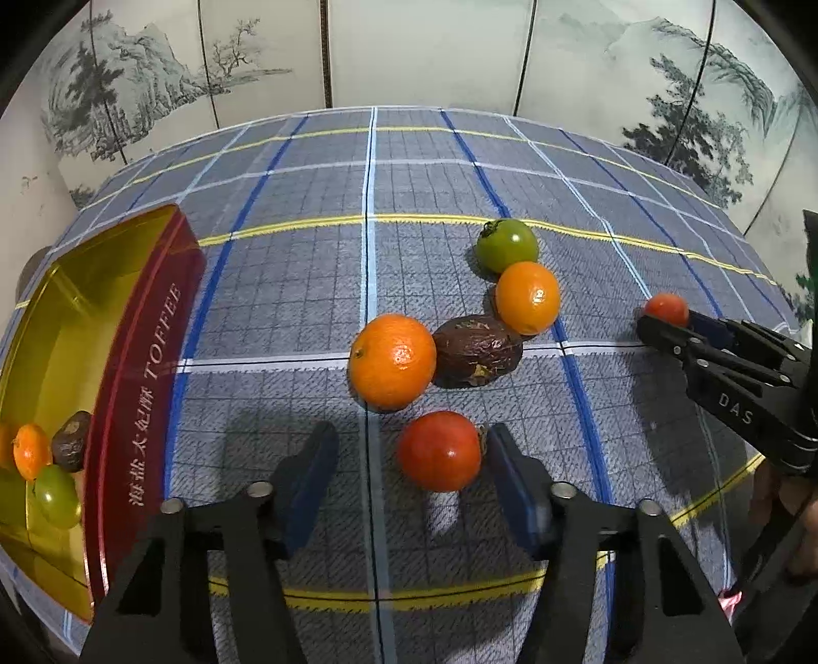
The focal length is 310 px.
which nearer the red tomato or the desk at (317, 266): red tomato
the red tomato width estimate (cm): 3.1
distance between the desk and the toffee tin at (149, 358) (cm): 11.2
the toffee tin depth estimate (cm): 11.4
